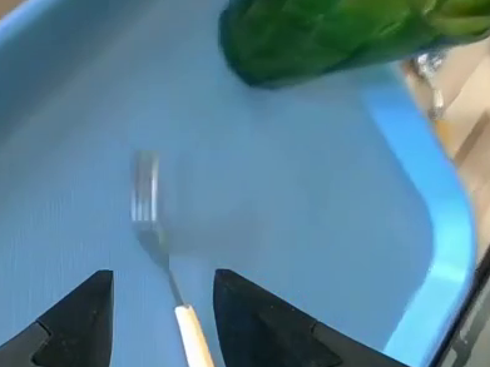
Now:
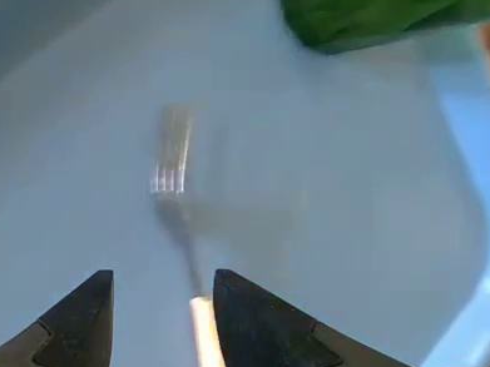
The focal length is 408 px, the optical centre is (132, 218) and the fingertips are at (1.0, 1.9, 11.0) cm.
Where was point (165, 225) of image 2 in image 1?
[144, 248]
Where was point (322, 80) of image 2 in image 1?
[268, 113]
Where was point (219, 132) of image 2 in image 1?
[184, 165]
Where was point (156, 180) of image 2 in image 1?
[135, 210]
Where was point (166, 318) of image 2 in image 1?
[153, 326]
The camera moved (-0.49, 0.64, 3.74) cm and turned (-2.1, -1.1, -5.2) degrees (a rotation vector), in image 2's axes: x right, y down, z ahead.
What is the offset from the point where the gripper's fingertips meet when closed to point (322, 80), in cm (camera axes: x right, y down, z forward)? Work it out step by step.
Same point in image 1: (268, 113)
Lens distortion: small
Without the rotation = (268, 113) rotated by (2.1, 1.1, 5.2) degrees = (288, 110)
Disparity in x = 288 − 322 = -34 px
Pixels from centre = 288 − 132 = 156 px
Depth = (focal length × move right − pixels from centre × move ahead) ÷ disparity = (408 × (-0.49) − 156 × 3.74) ÷ (-34) = (-199.92 − 583.44) ÷ (-34) = -783.36 ÷ (-34) = 23.0 cm
Right of the camera ≈ 10.9 cm
Down from the camera ≈ -7.9 cm
From the fingertips = (right, down, depth) − fingertips = (10.9, -7.9, 23.0) − (1.0, 1.9, 11.0) = (9.9, -9.8, 12.0) cm
Between the fingers? no
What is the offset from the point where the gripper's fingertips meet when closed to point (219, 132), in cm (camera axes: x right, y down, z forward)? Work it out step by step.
Same point in image 1: (184, 165)
Lens distortion: small
Without the rotation = (184, 165) rotated by (2.1, 1.1, 5.2) degrees = (198, 155)
Disparity in y = 155 − 132 = 23 px
Pixels from centre = 155 − 218 = -63 px
Depth = (focal length × move down − pixels from centre × move ahead) ÷ disparity = (408 × 0.64 − (-63) × 3.74) ÷ 23 = (261.12 − (-235.62)) ÷ 23 = 496.74 ÷ 23 = 21.6 cm
Right of the camera = (x − centre x) × depth ÷ focal length = (219 − 132) × 21.6 ÷ 408 = 4.6 cm
Down from the camera = (y − centre y) × depth ÷ focal length = (132 − 218) × 21.6 ÷ 408 = -4.6 cm
From the fingertips = (right, down, depth) − fingertips = (4.6, -4.6, 21.6) − (1.0, 1.9, 11.0) = (3.6, -6.5, 10.6) cm
Between the fingers? no
